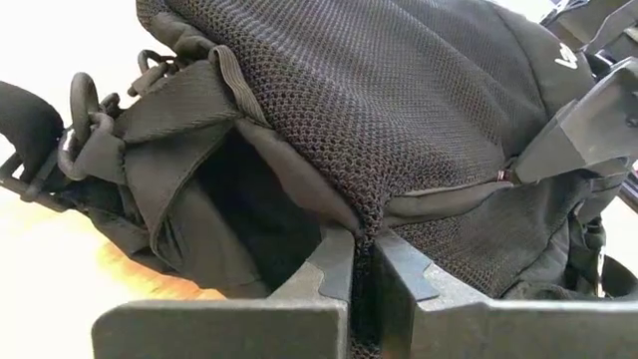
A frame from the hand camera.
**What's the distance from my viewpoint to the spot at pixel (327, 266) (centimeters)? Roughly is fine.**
7

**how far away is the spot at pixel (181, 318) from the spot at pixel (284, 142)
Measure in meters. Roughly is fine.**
0.09

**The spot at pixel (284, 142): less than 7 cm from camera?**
No

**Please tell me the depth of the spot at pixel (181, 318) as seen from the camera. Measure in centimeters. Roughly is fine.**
4

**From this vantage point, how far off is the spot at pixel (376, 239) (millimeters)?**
89

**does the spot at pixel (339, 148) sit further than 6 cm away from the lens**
Yes

